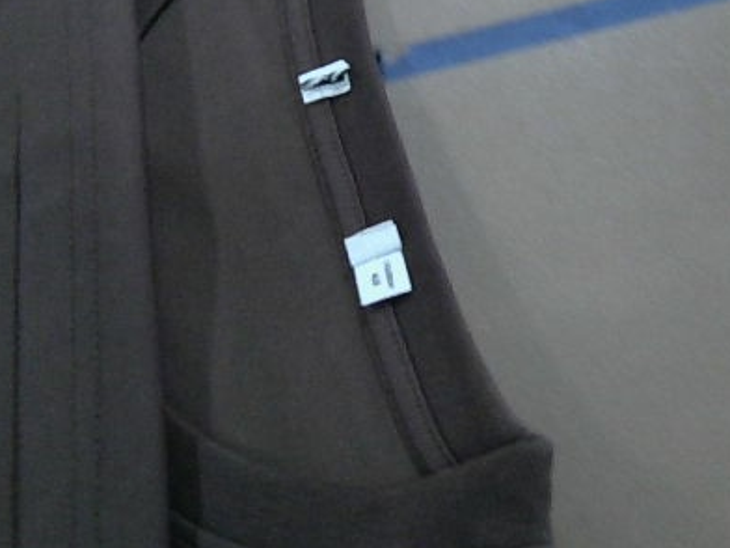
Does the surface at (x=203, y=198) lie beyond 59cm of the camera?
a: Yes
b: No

b

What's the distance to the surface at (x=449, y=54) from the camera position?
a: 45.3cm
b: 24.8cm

b

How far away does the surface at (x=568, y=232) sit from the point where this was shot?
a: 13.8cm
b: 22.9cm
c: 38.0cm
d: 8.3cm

b

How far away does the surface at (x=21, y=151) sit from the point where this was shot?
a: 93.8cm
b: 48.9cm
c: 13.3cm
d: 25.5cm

d

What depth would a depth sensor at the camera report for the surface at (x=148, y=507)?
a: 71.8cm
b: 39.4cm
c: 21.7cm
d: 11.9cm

c

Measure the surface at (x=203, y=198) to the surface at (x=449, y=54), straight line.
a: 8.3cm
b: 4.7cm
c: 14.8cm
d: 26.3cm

a

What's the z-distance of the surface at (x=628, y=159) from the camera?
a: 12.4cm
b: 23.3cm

b

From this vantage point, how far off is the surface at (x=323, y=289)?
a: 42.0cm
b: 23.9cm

b

